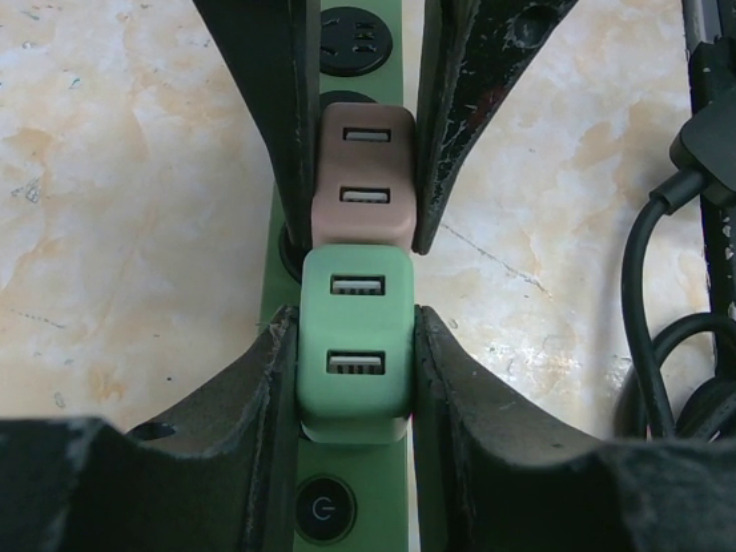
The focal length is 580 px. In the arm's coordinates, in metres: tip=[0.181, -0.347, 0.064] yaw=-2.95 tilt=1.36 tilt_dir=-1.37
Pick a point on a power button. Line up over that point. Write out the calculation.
Power button: pixel (322, 510)
Where the gripper would land: (358, 321)
Error right in the picture ~ -0.010 m
Error up in the picture ~ -0.043 m
Picture right, in the arm's axes = (cos(yaw), sin(yaw)) = (cos(-2.95), sin(-2.95)) = (-0.982, -0.190)
Picture up, in the arm's axes = (-sin(yaw), cos(yaw)) = (0.190, -0.982)
Move = error right * picture right + error up * picture up = -0.010 * (-0.982, -0.190) + (-0.043) * (0.190, -0.982) = (0.002, 0.044) m
New position = tip + move = (0.181, -0.347) + (0.002, 0.044) = (0.183, -0.303) m
Distance to move = sqrt(0.002**2 + 0.044**2) = 0.044 m
Already lined up (within 0.02 m)? 0.044 >= 0.02, so no
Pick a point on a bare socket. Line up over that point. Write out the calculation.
Bare socket: pixel (360, 43)
Where the gripper would land: (358, 321)
Error right in the picture ~ 0.000 m
Error up in the picture ~ 0.124 m
Picture right, in the arm's axes = (cos(yaw), sin(yaw)) = (cos(-2.95), sin(-2.95)) = (-0.982, -0.190)
Picture up, in the arm's axes = (-sin(yaw), cos(yaw)) = (0.190, -0.982)
Move = error right * picture right + error up * picture up = 0.000 * (-0.982, -0.190) + 0.124 * (0.190, -0.982) = (0.024, -0.122) m
New position = tip + move = (0.181, -0.347) + (0.024, -0.122) = (0.205, -0.469) m
Distance to move = sqrt(0.024**2 + (-0.122)**2) = 0.124 m
Already lined up (within 0.02 m)? 0.124 >= 0.02, so no
